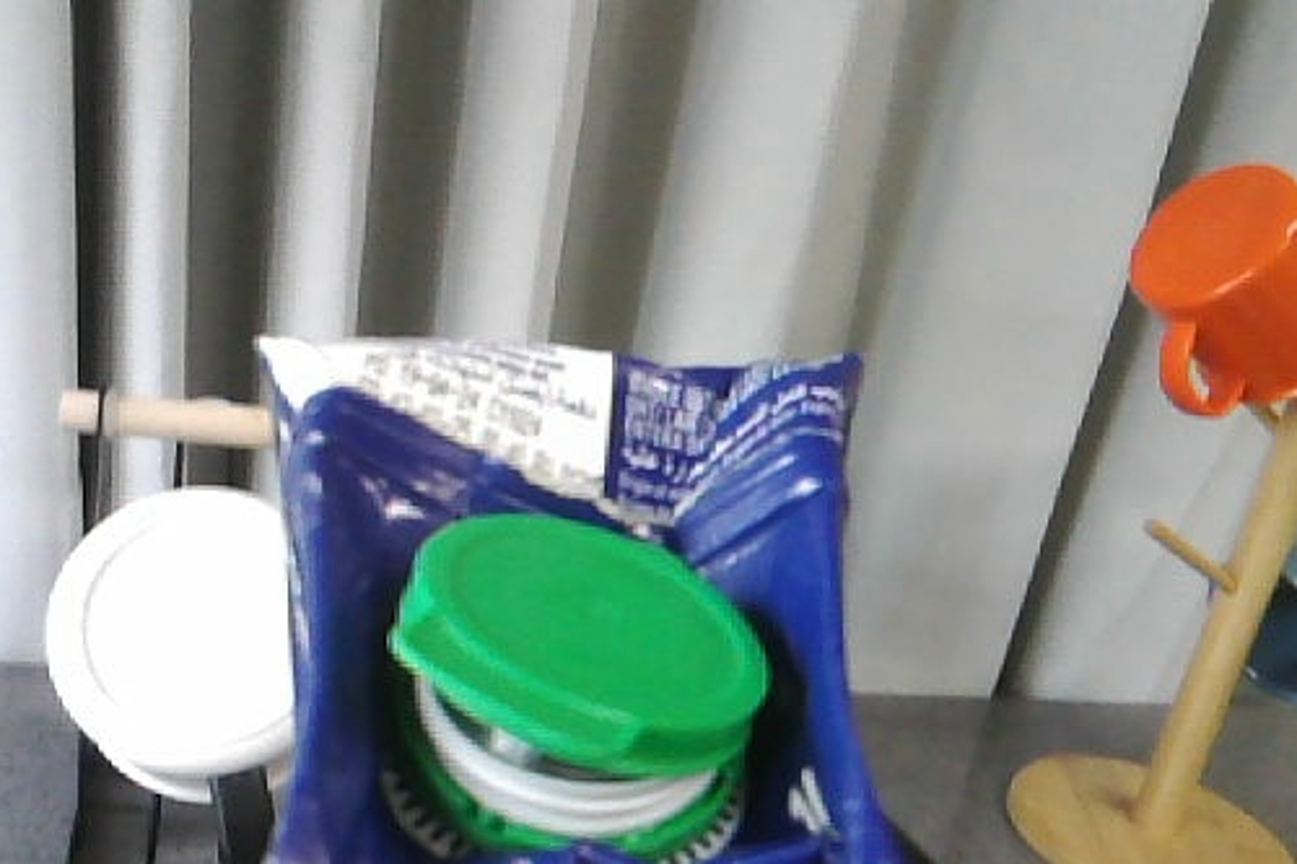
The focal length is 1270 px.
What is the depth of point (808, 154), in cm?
55.0
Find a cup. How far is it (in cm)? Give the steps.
Position in the image: (1272, 304)
Edge pixels: (1228, 170), (1295, 396)
Span in pixels = √((1295 − 1228)² + (396 − 170)²) = 236 px
Actual span ≈ 8.9 cm
Depth = focal length × actual span / span in pixels = 1270 × 8.9 / 236 = 47.9 cm
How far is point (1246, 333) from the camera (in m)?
0.475
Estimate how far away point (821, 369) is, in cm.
10.9
